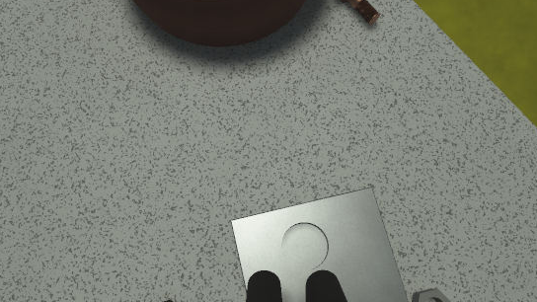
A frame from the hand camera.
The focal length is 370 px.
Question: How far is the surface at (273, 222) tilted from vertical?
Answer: 90°.

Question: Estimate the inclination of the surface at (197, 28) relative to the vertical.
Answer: 9°.

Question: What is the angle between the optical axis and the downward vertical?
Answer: 19°.

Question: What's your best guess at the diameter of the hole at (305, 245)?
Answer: 2 cm.

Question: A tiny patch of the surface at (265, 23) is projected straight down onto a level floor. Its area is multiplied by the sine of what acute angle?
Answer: 11°.

